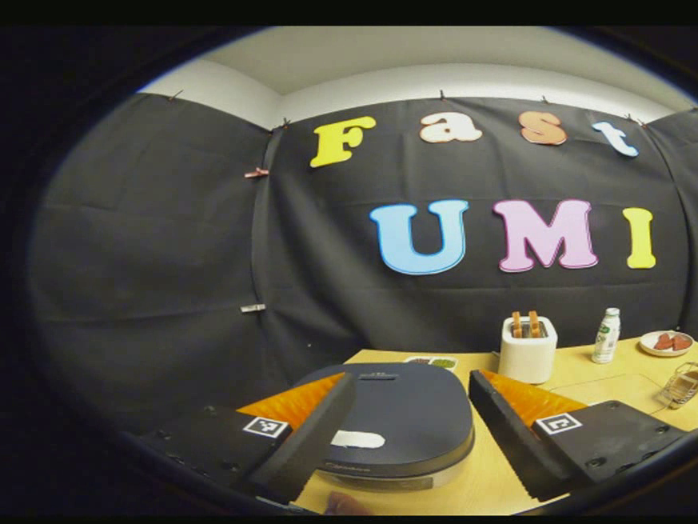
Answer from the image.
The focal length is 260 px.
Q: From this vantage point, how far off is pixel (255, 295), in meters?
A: 1.059m
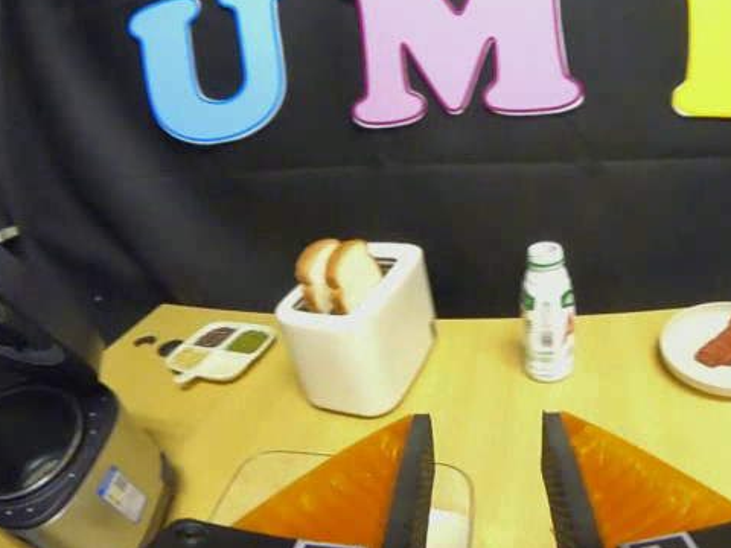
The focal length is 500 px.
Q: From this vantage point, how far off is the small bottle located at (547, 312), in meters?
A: 0.547m
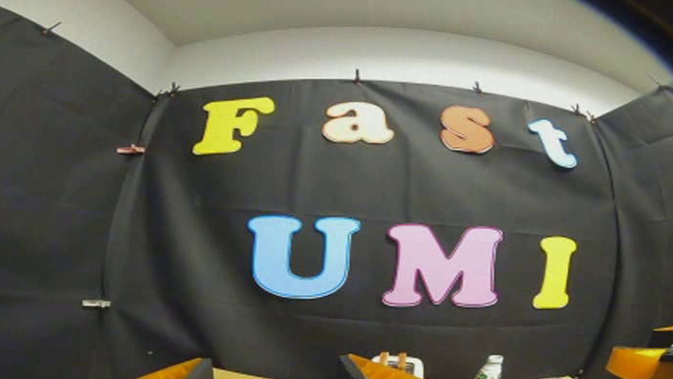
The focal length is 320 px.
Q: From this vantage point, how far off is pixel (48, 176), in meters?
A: 0.664m
